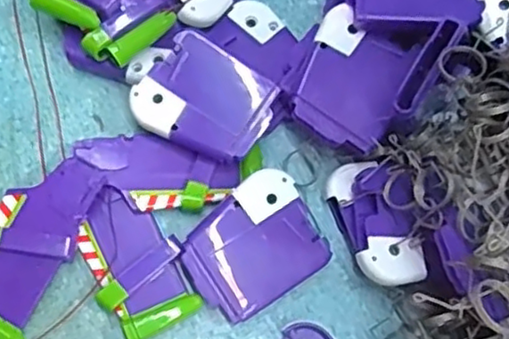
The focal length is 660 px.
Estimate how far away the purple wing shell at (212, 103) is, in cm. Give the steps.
Opposite edges: (152, 66), (260, 138)
Actual size: about 6.2 cm
Apparent size = sqrt((260 - 152)^2 + (138 - 66)^2) = 130 px
Distance from the camera = focal length * actual size / apparent size = 660 * 6.2 / 130 = 31.5 cm
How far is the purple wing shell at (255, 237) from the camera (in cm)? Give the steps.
Opposite edges: (193, 286), (307, 207)
Actual size: about 6.3 cm
Apparent size = sqrt((307 - 193)^2 + (286 - 207)^2) = 139 px
Distance from the camera = focal length * actual size / apparent size = 660 * 6.3 / 139 = 29.9 cm
